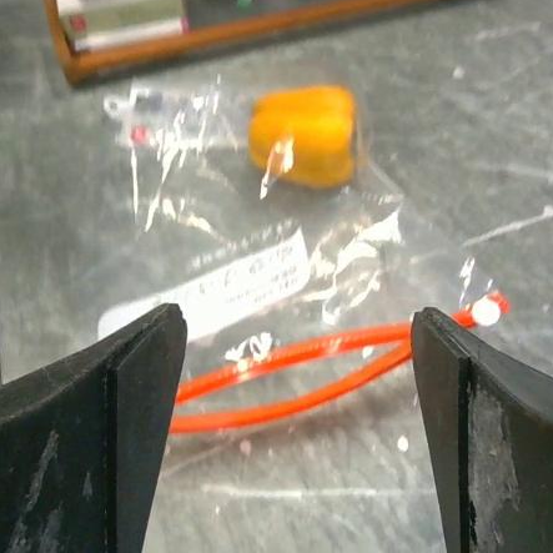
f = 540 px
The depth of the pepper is 38.9 centimetres.
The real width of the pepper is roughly 7.6 centimetres.
